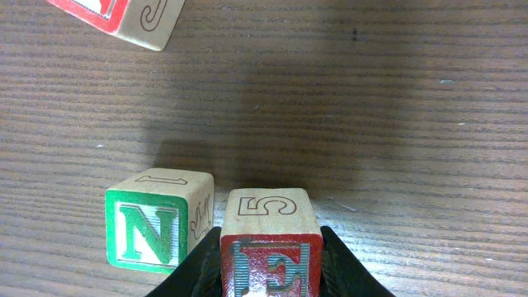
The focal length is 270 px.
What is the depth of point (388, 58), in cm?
10.2
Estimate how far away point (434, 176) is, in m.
0.107
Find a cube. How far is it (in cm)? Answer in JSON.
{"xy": [158, 205], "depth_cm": 8.9}
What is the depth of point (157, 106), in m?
0.114
